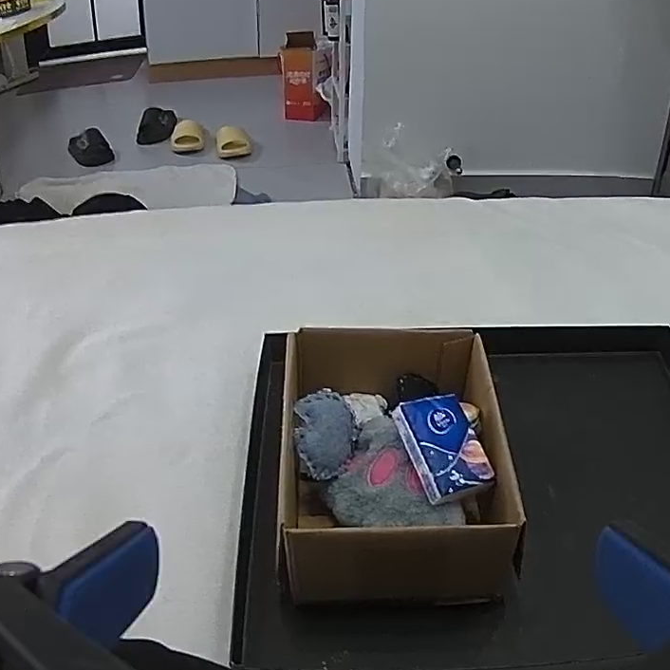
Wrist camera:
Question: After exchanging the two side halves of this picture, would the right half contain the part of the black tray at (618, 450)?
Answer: No.

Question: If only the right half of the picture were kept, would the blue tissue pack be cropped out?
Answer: No.

